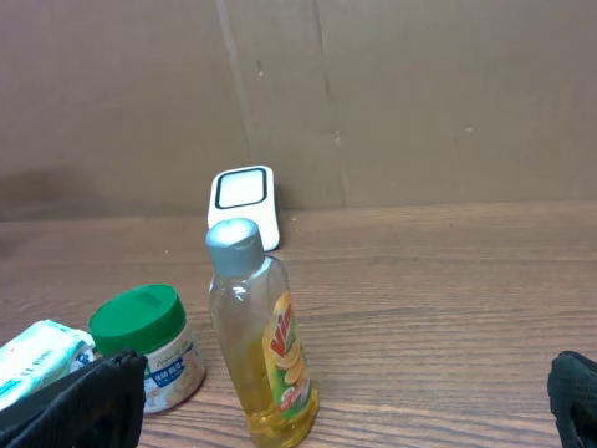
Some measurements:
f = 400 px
Input: How much lateral travel brings the tool tip in line with the teal packet near (50,350)?
Output: Left by 24.3 cm.
Input: After going 10 cm forward, am I still short of the teal packet near (50,350)?
Output: Yes.
